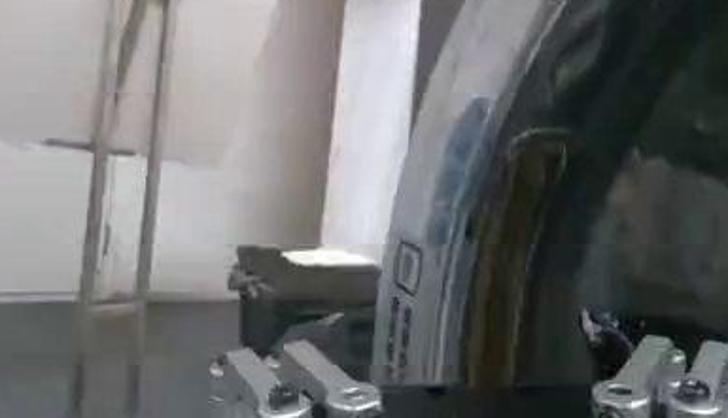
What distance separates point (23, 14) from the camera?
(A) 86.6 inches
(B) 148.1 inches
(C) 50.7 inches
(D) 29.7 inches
(C)
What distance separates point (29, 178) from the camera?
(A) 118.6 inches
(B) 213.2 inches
(A)
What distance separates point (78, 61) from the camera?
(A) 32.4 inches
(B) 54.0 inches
(B)
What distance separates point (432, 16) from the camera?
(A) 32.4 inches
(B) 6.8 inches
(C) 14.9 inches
(C)
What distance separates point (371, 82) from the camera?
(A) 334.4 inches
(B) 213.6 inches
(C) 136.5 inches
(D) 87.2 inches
(D)
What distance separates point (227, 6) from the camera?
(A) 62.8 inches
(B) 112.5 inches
(A)
